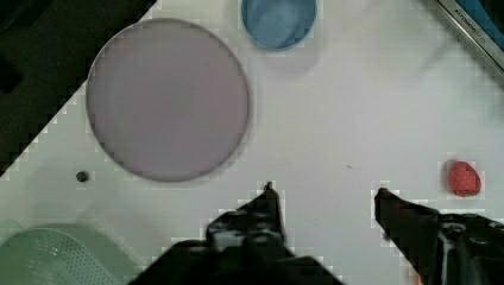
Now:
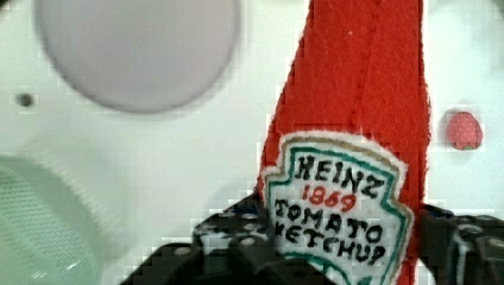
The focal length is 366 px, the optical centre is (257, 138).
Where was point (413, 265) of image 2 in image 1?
moved
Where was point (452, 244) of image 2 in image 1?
on the gripper
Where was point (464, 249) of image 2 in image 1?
on the gripper
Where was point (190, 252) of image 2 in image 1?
on the gripper
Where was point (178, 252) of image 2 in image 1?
on the gripper
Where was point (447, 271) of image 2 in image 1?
on the gripper
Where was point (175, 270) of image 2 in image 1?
on the gripper
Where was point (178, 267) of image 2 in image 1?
on the gripper
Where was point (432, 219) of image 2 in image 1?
on the gripper
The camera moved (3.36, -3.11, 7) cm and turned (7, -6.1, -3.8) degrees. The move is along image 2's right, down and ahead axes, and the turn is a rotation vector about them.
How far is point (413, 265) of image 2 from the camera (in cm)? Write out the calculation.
Same point in image 1: it moved, so can't triangulate
Depth ≈ 13.4 cm
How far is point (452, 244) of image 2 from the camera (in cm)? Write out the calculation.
Same point in image 1: it moves with the camera, so can't triangulate
Depth ≈ 12.0 cm
